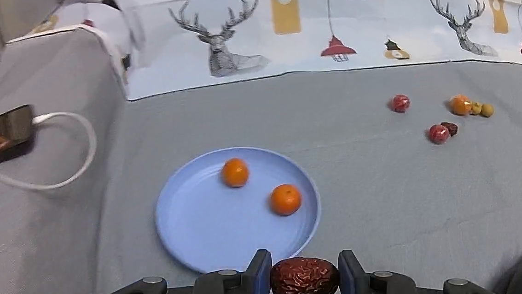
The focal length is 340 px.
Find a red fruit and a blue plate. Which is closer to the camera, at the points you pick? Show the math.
Red fruit: at (399, 103), depth ≈ 58.6 cm
Blue plate: at (213, 226), depth ≈ 40.7 cm
Depths: 40.7 < 58.6
Answer: blue plate
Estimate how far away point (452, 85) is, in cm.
67.1
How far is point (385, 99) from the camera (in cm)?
62.0
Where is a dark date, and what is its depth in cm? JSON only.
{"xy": [299, 278], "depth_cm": 13.1}
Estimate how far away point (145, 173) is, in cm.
46.8
